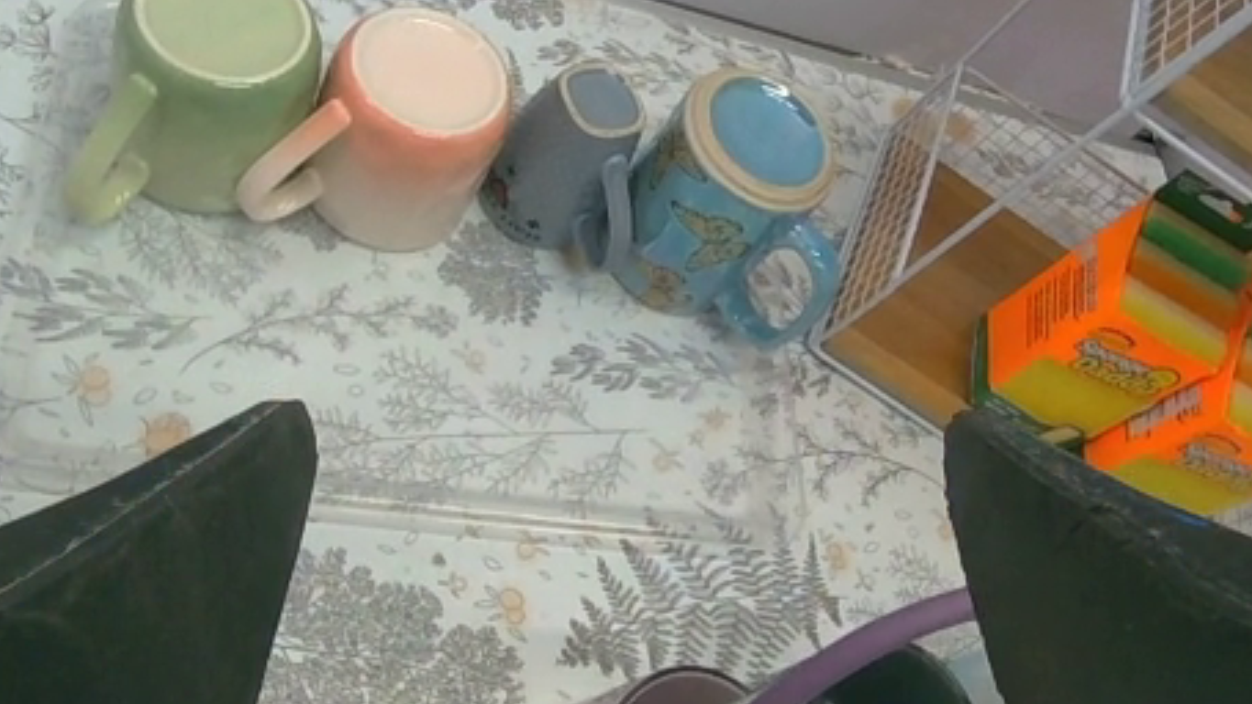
Does the pink mug fit in 3 cm of space side to side? (Y/N)
N
camera to the pink mug distance pls
[cm]
46.8
